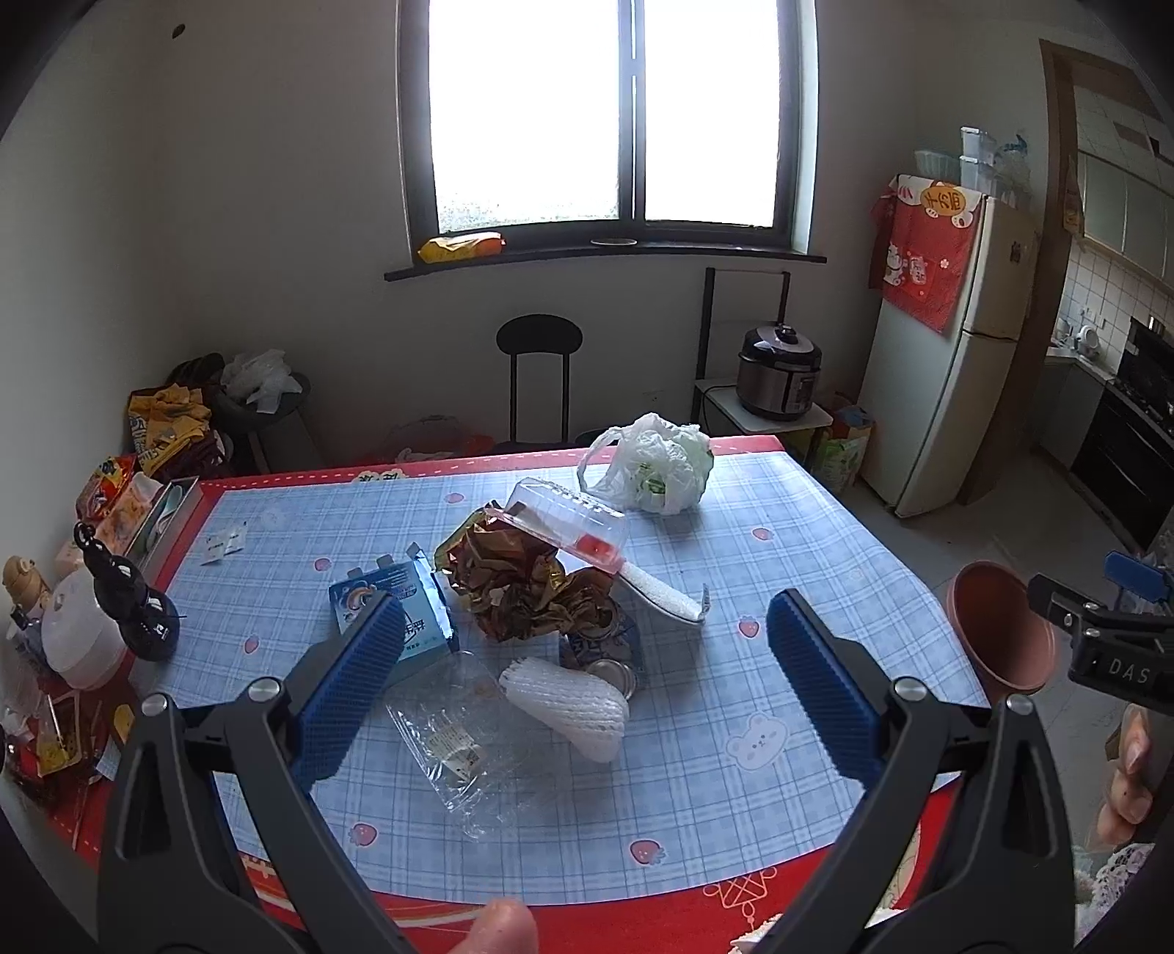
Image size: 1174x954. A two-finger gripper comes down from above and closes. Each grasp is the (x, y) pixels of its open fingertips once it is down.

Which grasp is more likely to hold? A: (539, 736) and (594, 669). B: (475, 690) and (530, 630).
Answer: A

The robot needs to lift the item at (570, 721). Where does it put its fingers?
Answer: [[542, 738], [597, 671]]

